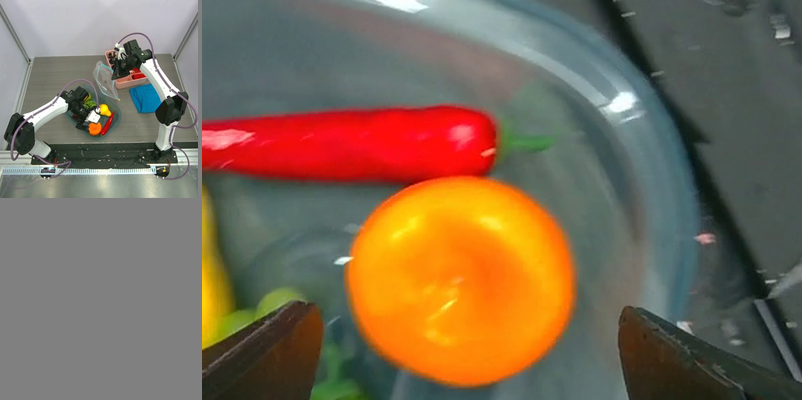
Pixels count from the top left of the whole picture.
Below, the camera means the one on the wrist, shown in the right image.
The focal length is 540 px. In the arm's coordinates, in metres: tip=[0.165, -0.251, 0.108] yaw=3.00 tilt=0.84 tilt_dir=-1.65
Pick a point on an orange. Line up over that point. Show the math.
Orange: pixel (459, 281)
Spot straight below the gripper: (477, 302)
Error right in the picture ≈ -0.006 m
Error up in the picture ≈ 0.007 m
Picture right, in the arm's axes = (cos(yaw), sin(yaw)) = (cos(3.00), sin(3.00)) = (-0.990, 0.141)
Picture up, in the arm's axes = (-sin(yaw), cos(yaw)) = (-0.141, -0.990)
Move = error right * picture right + error up * picture up = -0.006 * (-0.990, 0.141) + 0.007 * (-0.141, -0.990) = (0.005, -0.008) m
Goal = tip + move = (0.165, -0.251) + (0.005, -0.008) = (0.170, -0.259) m
Distance to move = sqrt(0.005^2 + (-0.008)^2) = 0.009 m
Lined up to begin with (within 0.02 m)? 0.009 < 0.02, so yes
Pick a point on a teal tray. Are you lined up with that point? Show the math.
Teal tray: pixel (650, 210)
Spot straight below the gripper: (477, 302)
Error right in the picture ≈ 0.074 m
Error up in the picture ≈ 0.034 m
Picture right, in the arm's axes = (cos(yaw), sin(yaw)) = (cos(3.00), sin(3.00)) = (-0.990, 0.141)
Picture up, in the arm's axes = (-sin(yaw), cos(yaw)) = (-0.141, -0.990)
Move = error right * picture right + error up * picture up = 0.074 * (-0.990, 0.141) + 0.034 * (-0.141, -0.990) = (-0.078, -0.023) m
Goal = tip + move = (0.165, -0.251) + (-0.078, -0.023) = (0.087, -0.274) m
Distance to move = sqrt((-0.078)^2 + (-0.023)^2) = 0.081 m
Lined up (within 0.02 m)? 0.081 >= 0.02, so no
